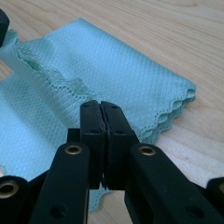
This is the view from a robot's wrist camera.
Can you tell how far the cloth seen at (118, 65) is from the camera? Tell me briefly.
Somewhere near 143 mm.
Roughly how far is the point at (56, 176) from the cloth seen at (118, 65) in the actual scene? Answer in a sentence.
They're about 103 mm apart.
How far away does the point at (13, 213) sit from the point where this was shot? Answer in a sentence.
That's 45 mm.
